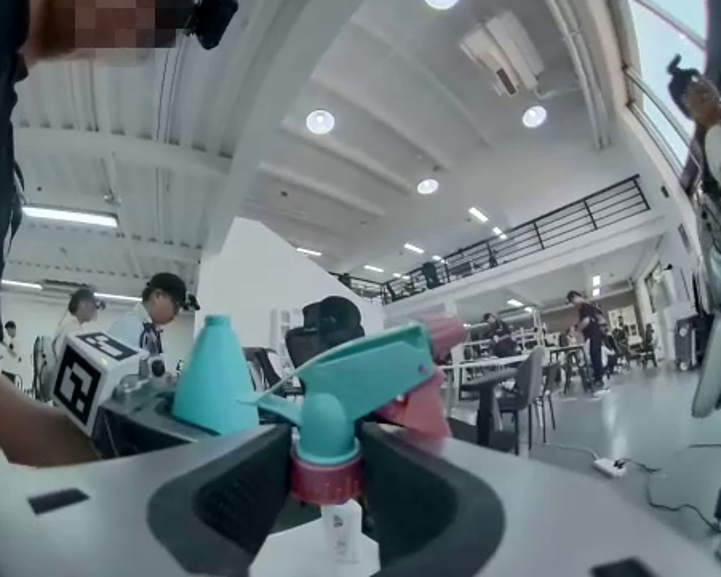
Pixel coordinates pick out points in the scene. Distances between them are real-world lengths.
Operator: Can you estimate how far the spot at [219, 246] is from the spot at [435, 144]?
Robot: 557 centimetres
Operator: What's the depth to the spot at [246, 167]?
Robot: 173 centimetres
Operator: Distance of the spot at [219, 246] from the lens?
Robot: 280 centimetres
